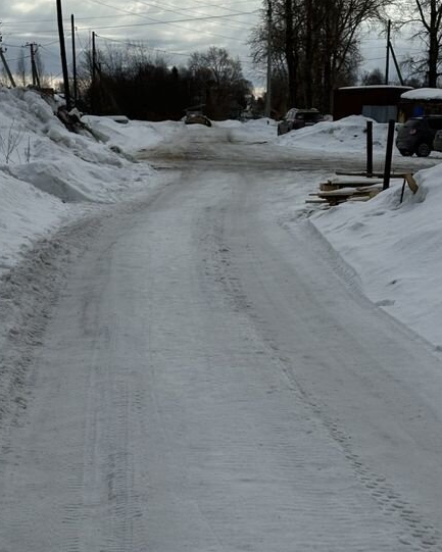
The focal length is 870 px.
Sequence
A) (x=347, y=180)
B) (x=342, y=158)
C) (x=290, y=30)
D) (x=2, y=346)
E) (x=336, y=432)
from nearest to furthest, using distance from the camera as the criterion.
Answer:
(x=336, y=432)
(x=2, y=346)
(x=347, y=180)
(x=342, y=158)
(x=290, y=30)

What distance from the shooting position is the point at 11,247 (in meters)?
11.4

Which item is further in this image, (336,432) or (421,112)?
(421,112)

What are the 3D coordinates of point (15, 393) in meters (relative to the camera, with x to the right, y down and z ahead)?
(-1.43, 0.82, 6.05)

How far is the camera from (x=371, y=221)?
43.7 ft

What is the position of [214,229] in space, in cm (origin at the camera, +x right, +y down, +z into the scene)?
(-10, -74, 1385)

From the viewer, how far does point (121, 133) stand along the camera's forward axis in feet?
156

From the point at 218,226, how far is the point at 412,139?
19.4m

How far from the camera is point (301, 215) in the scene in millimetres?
15606

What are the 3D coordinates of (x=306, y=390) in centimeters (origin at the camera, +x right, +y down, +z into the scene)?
(60, 80, 612)

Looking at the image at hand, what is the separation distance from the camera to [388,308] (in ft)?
28.8

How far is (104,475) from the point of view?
468cm

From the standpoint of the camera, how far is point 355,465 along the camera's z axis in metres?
4.83

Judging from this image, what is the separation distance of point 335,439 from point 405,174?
31.8 ft

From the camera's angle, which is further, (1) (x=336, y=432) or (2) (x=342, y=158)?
(2) (x=342, y=158)

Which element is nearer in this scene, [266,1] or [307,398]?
[307,398]

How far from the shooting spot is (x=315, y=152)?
36.0m

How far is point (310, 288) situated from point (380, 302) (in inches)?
36.8

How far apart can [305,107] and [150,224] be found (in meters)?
44.4

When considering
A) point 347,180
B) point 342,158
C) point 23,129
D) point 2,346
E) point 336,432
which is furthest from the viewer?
point 342,158

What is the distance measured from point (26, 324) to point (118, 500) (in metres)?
3.78

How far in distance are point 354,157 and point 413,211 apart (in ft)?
63.8

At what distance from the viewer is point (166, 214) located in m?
15.6
